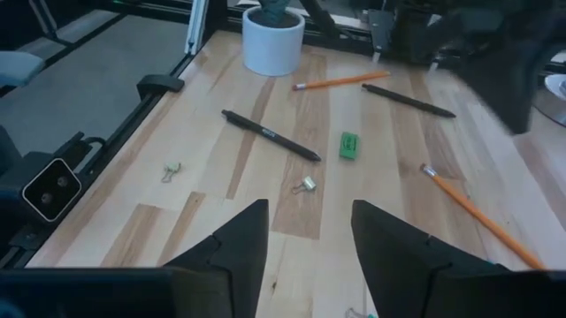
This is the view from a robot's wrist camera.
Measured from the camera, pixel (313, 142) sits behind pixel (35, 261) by 13.2 centimeters.
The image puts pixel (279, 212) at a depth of 28.6 centimeters.
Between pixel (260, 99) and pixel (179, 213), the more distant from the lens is pixel (260, 99).
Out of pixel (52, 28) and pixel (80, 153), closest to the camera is pixel (80, 153).
